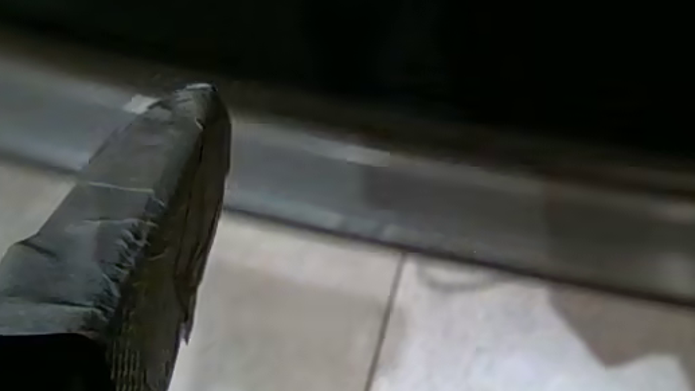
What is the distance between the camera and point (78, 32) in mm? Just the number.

241

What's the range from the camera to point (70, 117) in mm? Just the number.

302

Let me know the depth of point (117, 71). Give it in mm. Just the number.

250

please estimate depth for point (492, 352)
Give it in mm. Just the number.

586

